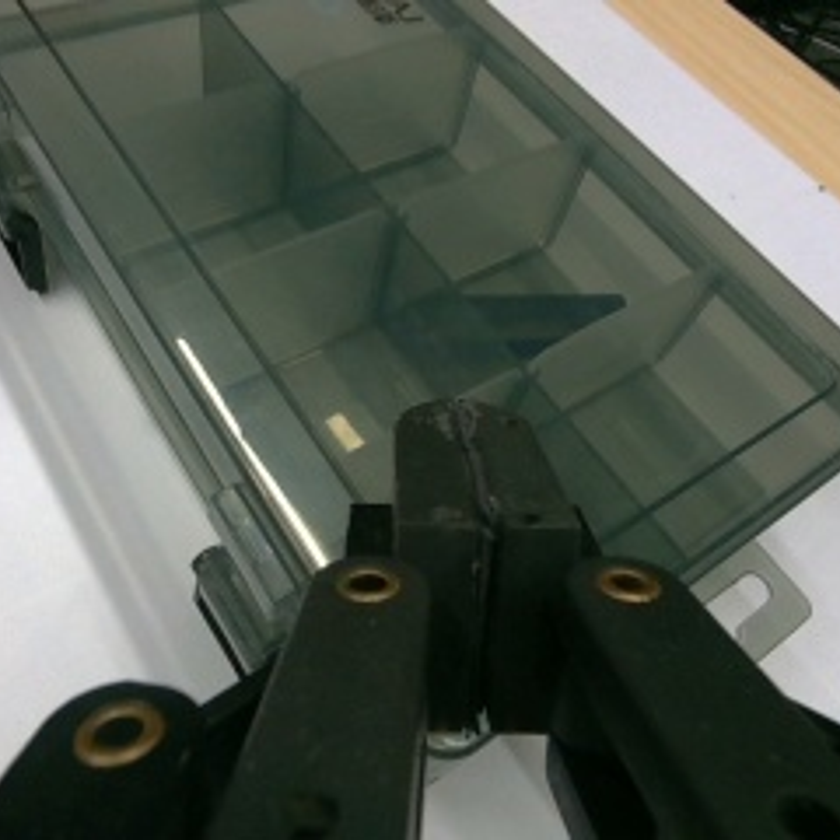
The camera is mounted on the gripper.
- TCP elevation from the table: 65 mm
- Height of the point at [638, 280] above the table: 18 mm
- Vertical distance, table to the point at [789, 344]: 39 mm
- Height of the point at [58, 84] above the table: 44 mm
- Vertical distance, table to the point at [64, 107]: 45 mm
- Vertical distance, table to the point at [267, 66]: 41 mm
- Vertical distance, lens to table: 162 mm
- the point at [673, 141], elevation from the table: 0 mm
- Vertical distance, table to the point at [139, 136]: 38 mm
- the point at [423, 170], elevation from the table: 0 mm
